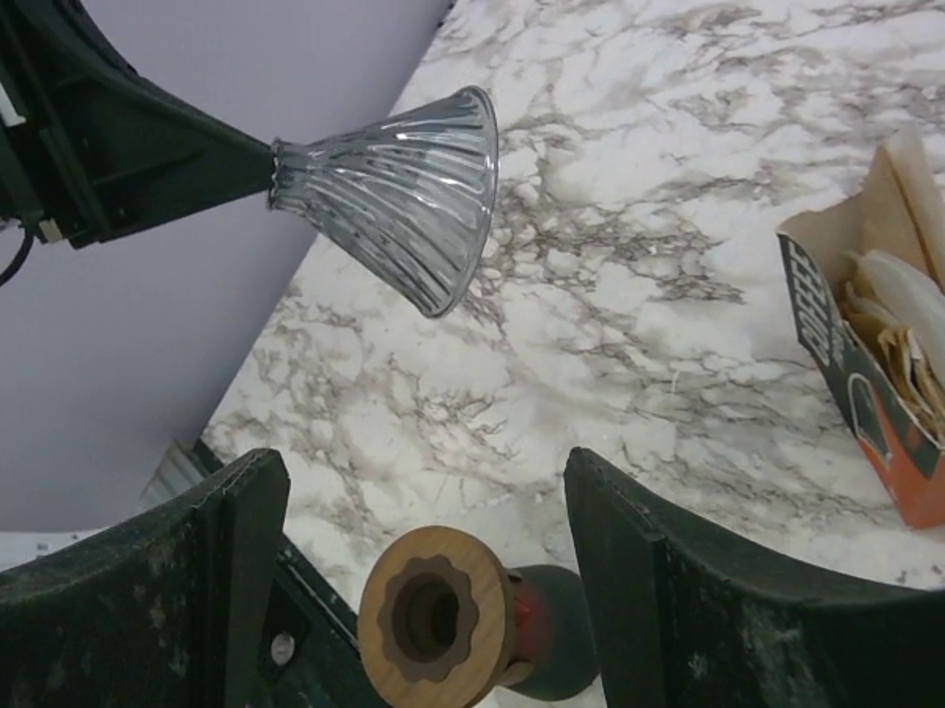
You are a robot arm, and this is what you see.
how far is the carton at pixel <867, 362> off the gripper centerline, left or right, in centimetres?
I'd say 20.0 centimetres right.

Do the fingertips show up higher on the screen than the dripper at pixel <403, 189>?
No.

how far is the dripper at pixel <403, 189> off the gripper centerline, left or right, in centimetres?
I'd say 1.2 centimetres left.

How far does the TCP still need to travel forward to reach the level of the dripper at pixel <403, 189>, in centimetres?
About 15.1 centimetres along the axis.

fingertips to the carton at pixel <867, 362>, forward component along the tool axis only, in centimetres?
Roughly 10.6 centimetres.

